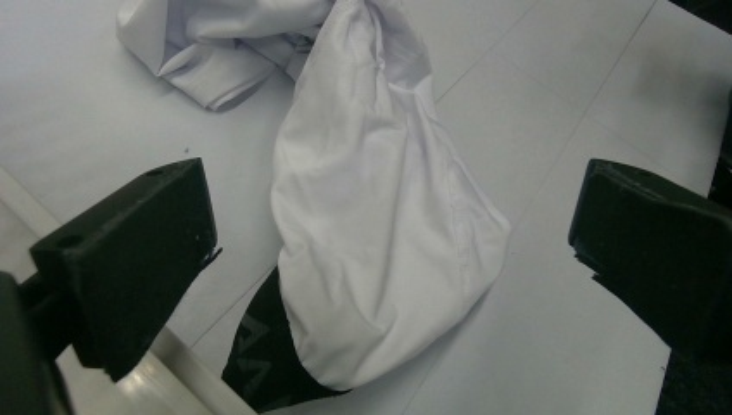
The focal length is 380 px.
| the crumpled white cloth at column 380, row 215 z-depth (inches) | 6.6 |
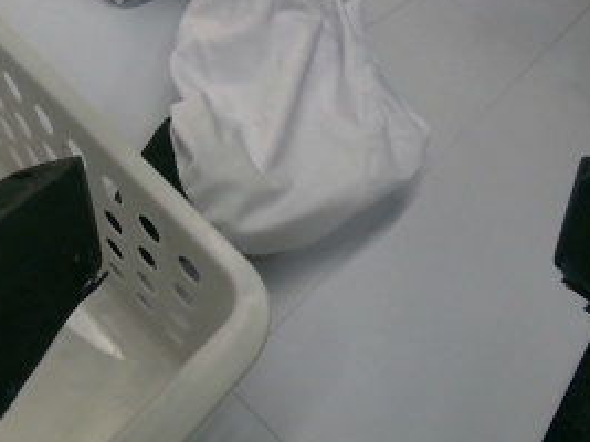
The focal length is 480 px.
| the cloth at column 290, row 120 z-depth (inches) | 7.6 |
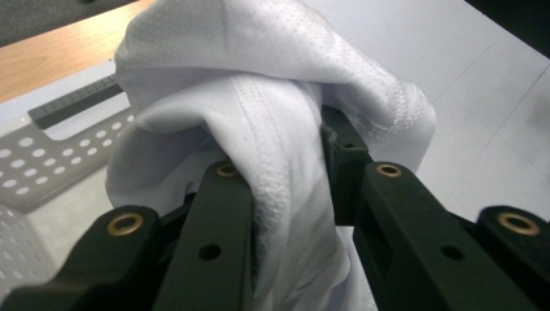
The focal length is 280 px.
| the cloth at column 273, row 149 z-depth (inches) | 3.1 |
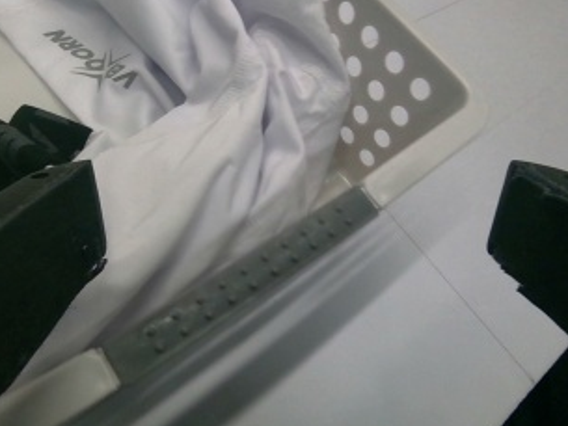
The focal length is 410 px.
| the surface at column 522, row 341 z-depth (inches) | 7.8 |
